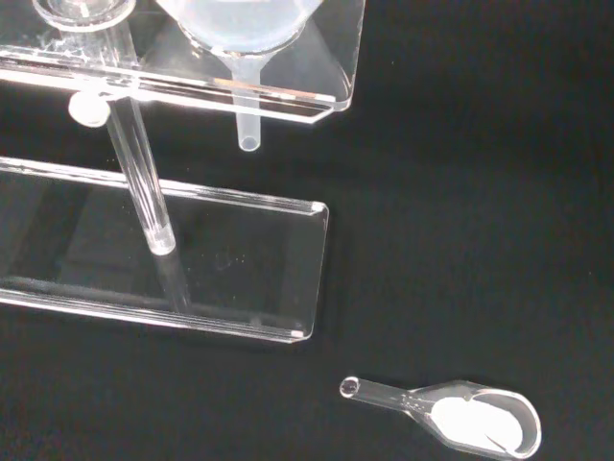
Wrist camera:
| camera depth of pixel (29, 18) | 20.0 cm |
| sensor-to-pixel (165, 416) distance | 31.3 cm |
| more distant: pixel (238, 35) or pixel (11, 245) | Pixel (11, 245) |
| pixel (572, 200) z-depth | 40.8 cm |
